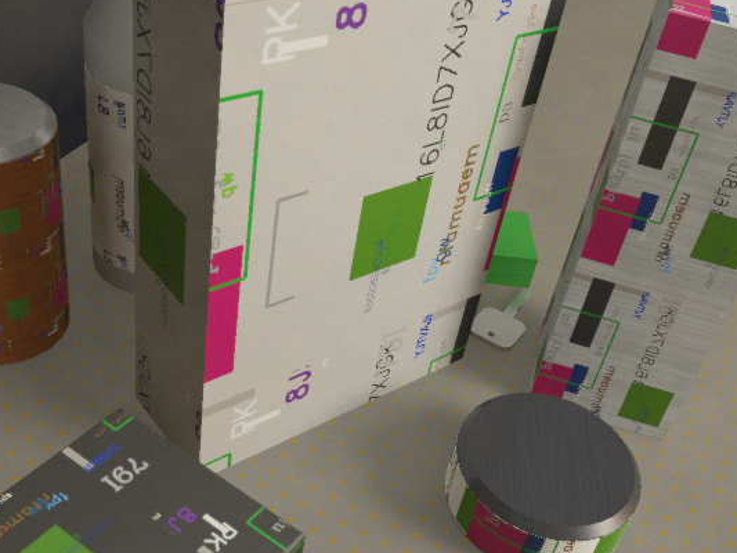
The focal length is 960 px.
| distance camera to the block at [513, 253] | 56.4 centimetres |
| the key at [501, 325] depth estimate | 54.0 centimetres |
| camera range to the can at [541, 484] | 41.1 centimetres |
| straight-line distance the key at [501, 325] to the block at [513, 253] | 4.9 centimetres |
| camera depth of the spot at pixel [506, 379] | 51.1 centimetres |
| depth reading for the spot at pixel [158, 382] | 43.1 centimetres |
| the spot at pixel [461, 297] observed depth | 47.9 centimetres |
